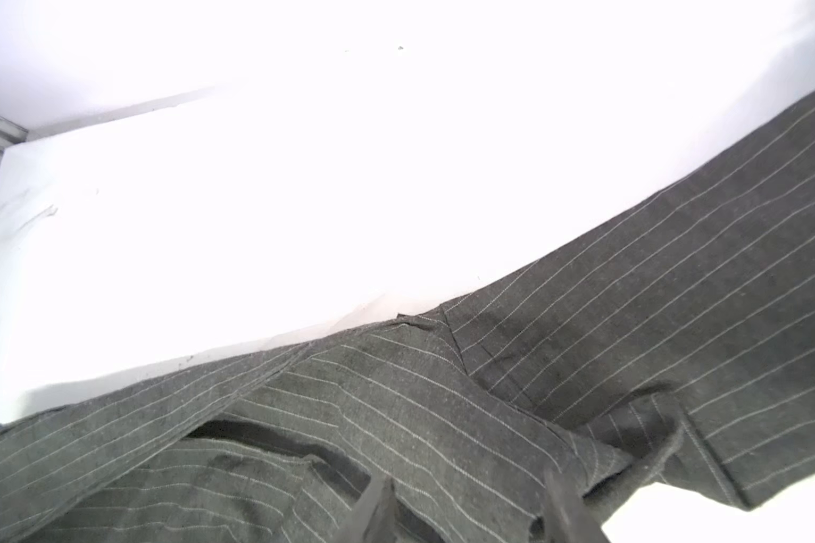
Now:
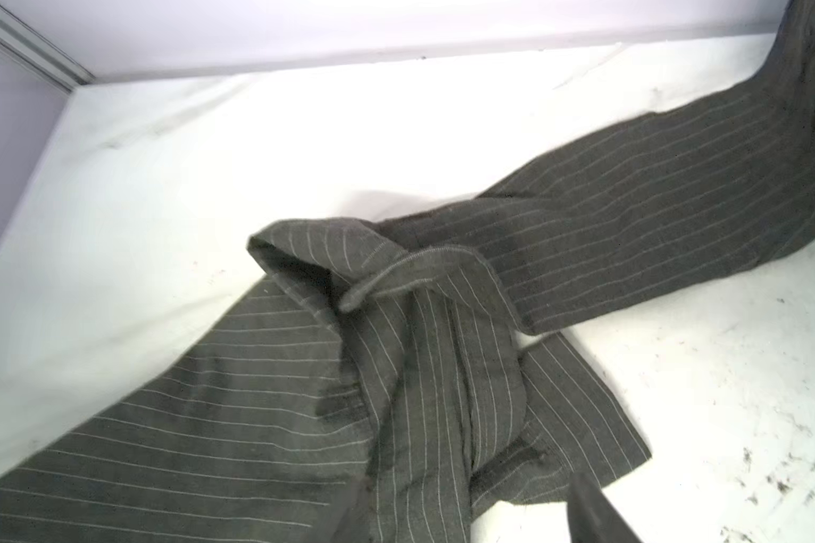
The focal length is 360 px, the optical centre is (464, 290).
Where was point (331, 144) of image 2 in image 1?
[302, 177]
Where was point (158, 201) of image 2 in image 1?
[110, 275]
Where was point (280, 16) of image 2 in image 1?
[218, 25]
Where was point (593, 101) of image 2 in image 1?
[632, 70]
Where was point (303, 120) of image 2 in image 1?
[265, 151]
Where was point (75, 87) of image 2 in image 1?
[7, 147]
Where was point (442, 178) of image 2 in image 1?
[446, 203]
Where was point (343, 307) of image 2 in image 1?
moved
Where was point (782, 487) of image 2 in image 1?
out of view
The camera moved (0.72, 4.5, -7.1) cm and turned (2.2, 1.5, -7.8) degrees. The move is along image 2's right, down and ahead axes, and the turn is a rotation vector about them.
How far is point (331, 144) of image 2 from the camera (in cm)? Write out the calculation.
Match in image 1: (302, 177)
Lens distortion: small, but non-square pixels can throw off triangulation
Depth by eye ≈ 35.6 cm
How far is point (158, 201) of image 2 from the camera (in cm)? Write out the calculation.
Match in image 1: (110, 275)
Lens distortion: small
With the camera's turn undone = (110, 275) rotated by (-2.2, -1.5, 7.8) degrees = (97, 239)
Shift in x = 97 − 158 = -61 px
Pixels from centre = 97 − 464 = -367 px
Depth = (focal length × move right − pixels from centre × move ahead) / shift = (360 × 0.72 − (-367) × (-7.1)) / (-61) = (259.2 − 2605.7) / (-61) = -2346.5 / (-61) = 38.5 cm
